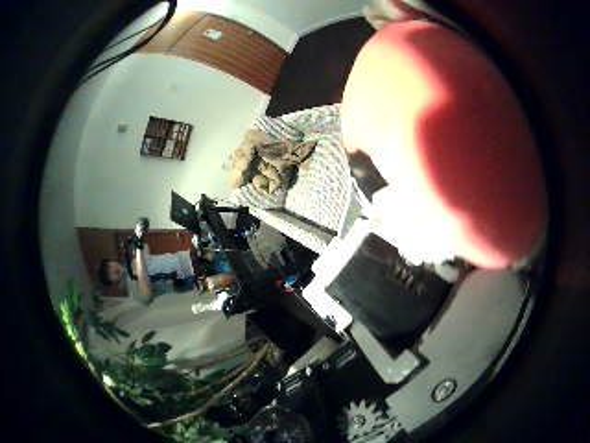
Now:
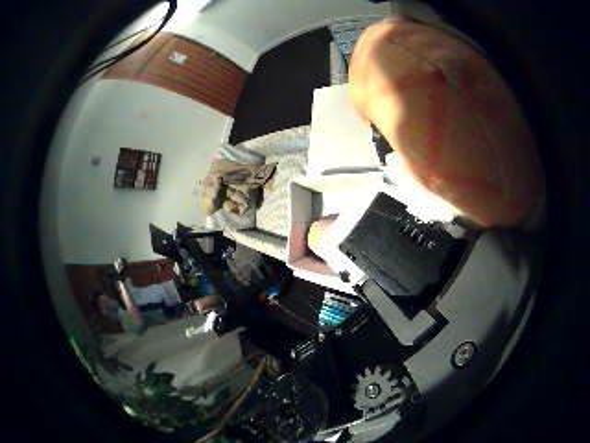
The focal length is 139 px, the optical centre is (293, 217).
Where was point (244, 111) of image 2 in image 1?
[282, 89]
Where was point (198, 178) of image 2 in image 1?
[229, 149]
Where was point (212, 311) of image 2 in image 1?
[224, 291]
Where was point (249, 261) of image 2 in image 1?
[272, 243]
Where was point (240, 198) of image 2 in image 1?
[272, 174]
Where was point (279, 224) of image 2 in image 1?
[310, 208]
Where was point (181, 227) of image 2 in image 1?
[206, 200]
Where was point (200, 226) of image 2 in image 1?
[225, 199]
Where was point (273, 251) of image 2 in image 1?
[299, 236]
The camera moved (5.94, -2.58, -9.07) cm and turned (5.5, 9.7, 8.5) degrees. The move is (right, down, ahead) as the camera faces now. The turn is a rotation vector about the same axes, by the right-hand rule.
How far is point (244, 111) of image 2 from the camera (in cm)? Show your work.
Match in image 1: (282, 89)
Lens distortion: too large to triangulate
Depth ~ 203.8 cm
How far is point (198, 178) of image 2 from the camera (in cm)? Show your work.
Match in image 1: (229, 149)
Lens distortion: too large to triangulate
Depth ~ 193.3 cm
